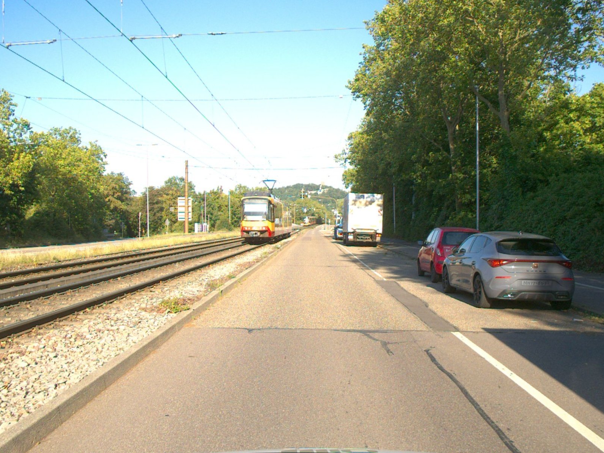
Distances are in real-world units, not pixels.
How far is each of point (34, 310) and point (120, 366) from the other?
5.24 meters

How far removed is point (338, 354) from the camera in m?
7.30

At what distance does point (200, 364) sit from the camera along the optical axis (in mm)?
6746

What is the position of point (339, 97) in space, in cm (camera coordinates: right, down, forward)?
(211, -683, 3388)

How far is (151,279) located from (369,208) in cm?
3028

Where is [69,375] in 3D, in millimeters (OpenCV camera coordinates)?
(-2119, 1294, 5546)

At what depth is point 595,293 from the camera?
44.1 feet

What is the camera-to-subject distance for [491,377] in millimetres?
6271

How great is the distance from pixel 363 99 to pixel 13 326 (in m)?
44.7

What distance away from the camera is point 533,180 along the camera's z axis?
26646 millimetres

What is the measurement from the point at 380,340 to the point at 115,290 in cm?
769

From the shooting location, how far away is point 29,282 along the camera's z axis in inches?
582

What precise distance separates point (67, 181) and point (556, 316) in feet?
228

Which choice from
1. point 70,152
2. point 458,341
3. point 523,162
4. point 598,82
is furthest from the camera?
point 70,152

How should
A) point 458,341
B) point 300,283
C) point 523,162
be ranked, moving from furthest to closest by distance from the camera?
1. point 523,162
2. point 300,283
3. point 458,341

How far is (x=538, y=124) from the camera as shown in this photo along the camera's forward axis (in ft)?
90.9

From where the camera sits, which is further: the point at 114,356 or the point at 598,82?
the point at 598,82

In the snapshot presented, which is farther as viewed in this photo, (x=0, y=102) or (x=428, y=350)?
(x=0, y=102)

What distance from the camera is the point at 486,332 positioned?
8.97 m

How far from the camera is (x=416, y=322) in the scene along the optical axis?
9789 mm

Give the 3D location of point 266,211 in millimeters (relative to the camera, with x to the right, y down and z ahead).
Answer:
(-2604, -1025, 44945)

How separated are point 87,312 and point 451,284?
27.0 ft

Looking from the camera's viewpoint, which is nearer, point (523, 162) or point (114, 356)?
point (114, 356)
